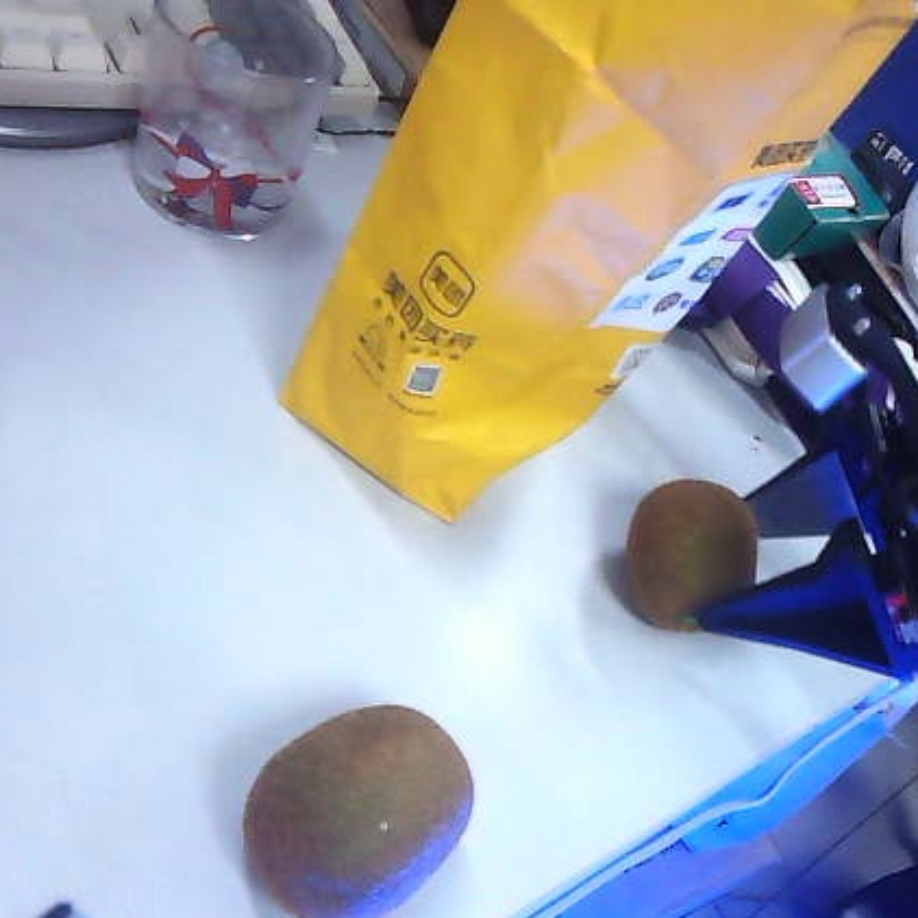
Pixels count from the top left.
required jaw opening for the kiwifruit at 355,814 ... 2.6 inches
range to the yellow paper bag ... 11.9 inches
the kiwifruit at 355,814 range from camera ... 11.0 inches
